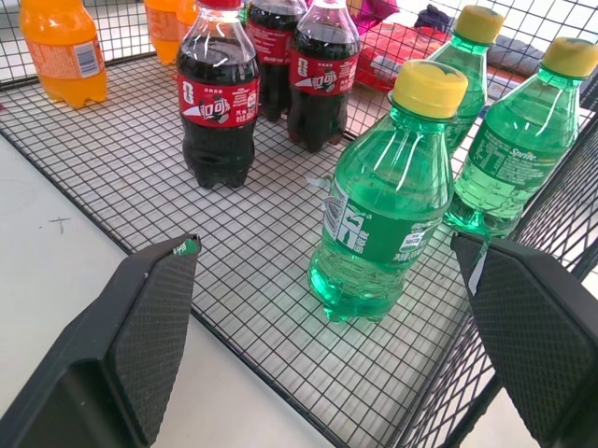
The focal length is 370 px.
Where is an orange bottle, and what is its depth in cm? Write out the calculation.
Location: (57, 27)
Edge pixels: (32, 59), (97, 39)
Size in pixels = sqrt((97 - 32)^2 + (59 - 39)^2) = 68 px
Physical size ≈ 6.2 cm
Distance from the camera = focal length * physical size / size in pixels = 370 * 6.2 / 68 = 33.7 cm
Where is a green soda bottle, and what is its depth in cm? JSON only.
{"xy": [478, 23], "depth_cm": 25.0}
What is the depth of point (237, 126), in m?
0.286
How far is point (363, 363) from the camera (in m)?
0.239
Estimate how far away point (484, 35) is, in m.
0.253
